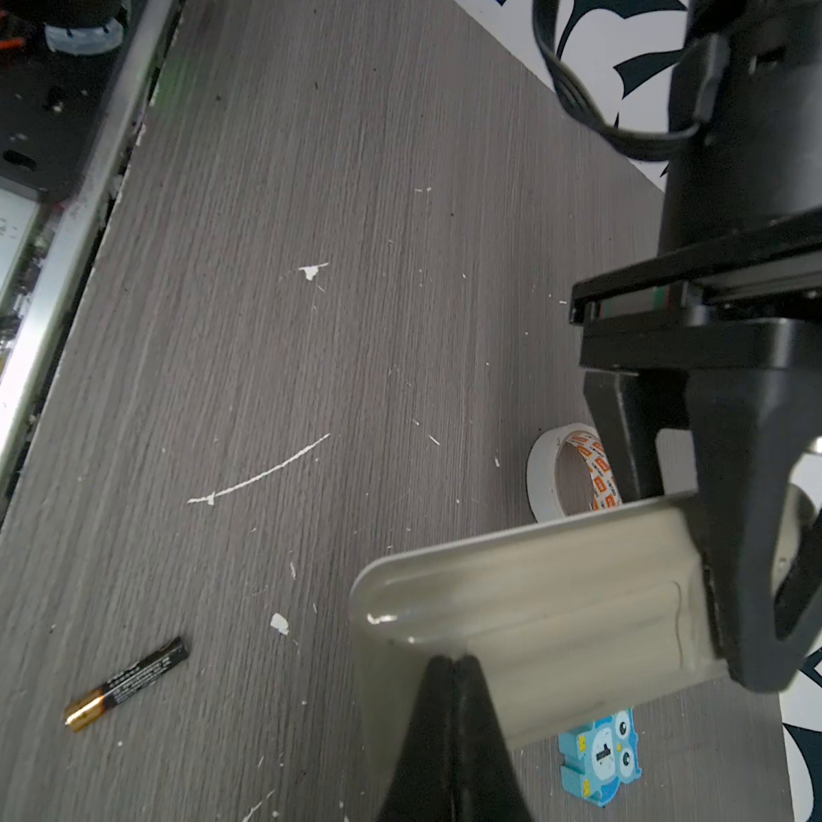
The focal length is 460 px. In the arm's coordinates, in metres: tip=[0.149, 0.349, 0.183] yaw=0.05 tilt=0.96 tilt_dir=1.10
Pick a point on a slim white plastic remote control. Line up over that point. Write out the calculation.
Slim white plastic remote control: at (538, 612)
Where the gripper would land: (243, 625)
Gap right in the image ~ 0.019 m
Gap up in the image ~ 0.012 m
Image right, in the arm's axes = (cos(yaw), sin(yaw)) = (cos(0.05), sin(0.05)) = (0.999, 0.050)
Image up, in the arm's axes = (-sin(yaw), cos(yaw)) = (-0.050, 0.999)
Move = gap right * image right + gap up * image up = 0.019 * (0.999, 0.050) + 0.012 * (-0.050, 0.999) = (0.018, 0.013) m
Target = tip + move = (0.149, 0.349) + (0.018, 0.013) = (0.167, 0.362) m
Length of the move = sqrt(0.018**2 + 0.013**2) = 0.022 m
Already lined up (within 0.02 m)? 0.022 >= 0.02, so no
